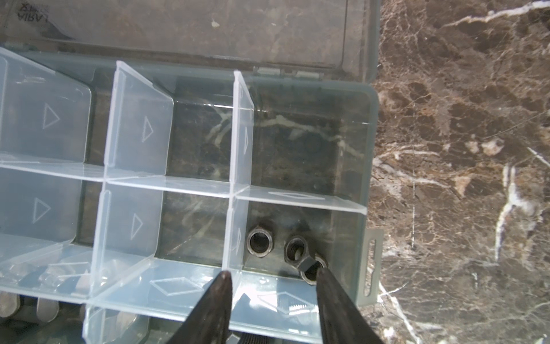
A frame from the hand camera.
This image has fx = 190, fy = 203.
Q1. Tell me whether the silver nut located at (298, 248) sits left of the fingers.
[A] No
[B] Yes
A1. A

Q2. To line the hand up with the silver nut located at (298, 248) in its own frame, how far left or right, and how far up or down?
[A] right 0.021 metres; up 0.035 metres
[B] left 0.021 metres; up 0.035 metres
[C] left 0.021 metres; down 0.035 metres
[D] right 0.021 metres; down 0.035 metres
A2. D

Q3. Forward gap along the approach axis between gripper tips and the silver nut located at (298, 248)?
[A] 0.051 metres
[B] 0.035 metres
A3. A

